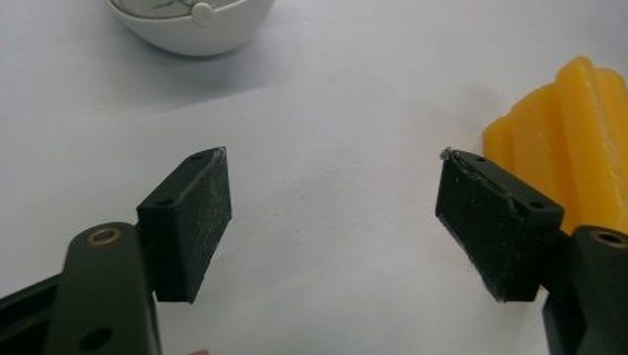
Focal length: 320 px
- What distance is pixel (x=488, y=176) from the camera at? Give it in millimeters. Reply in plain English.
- The depth is 86 millimeters.
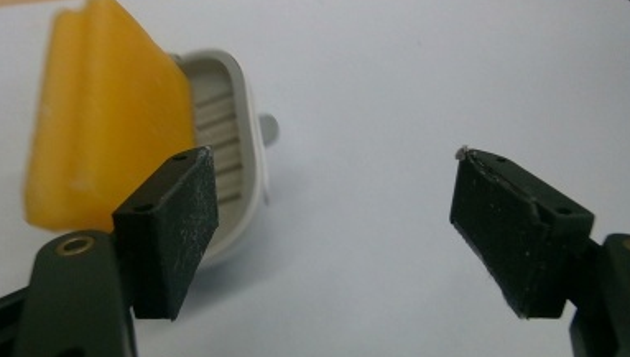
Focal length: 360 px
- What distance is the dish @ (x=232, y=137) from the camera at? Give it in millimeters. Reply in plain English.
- The depth is 202 millimeters.
